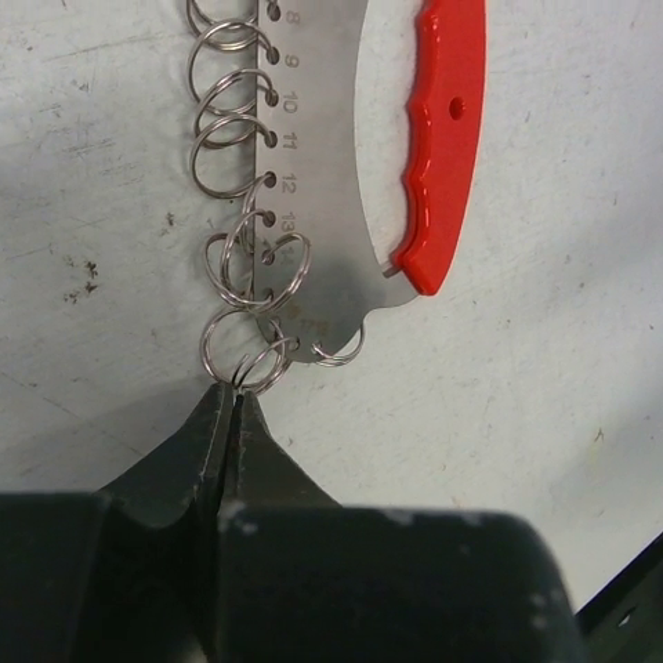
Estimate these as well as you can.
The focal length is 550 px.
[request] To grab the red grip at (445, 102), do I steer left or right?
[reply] right
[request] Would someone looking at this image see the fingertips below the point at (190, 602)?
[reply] no
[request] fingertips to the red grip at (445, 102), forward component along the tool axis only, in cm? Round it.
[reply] 8 centimeters
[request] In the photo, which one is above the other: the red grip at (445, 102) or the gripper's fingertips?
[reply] the red grip at (445, 102)
